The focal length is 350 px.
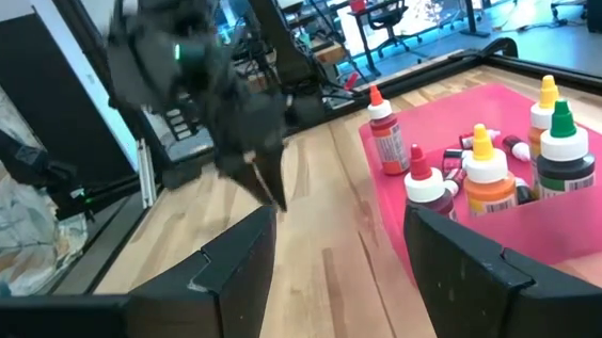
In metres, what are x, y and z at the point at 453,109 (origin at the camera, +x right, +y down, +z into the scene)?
(0.201, -0.079, 0.450)

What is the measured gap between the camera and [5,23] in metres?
2.50

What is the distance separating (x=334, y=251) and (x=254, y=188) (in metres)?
0.11

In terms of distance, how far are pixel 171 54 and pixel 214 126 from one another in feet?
0.28

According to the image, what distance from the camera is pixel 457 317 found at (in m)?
0.08

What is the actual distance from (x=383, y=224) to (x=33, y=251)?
3.09 metres

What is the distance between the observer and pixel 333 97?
763 mm

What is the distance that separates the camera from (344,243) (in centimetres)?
37.3

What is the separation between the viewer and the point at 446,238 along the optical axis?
84mm

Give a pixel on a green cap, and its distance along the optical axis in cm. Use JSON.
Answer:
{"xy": [563, 122], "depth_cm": 22.2}

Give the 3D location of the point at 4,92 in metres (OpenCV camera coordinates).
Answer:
(-2.230, -0.579, 2.687)

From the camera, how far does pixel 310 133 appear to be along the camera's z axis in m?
0.72

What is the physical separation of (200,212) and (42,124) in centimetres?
292.3

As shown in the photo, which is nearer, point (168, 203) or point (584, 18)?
point (168, 203)

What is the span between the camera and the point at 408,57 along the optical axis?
357.0 centimetres

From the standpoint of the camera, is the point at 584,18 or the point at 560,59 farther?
the point at 584,18

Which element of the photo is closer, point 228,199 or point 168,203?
point 228,199

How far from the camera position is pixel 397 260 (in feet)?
1.06
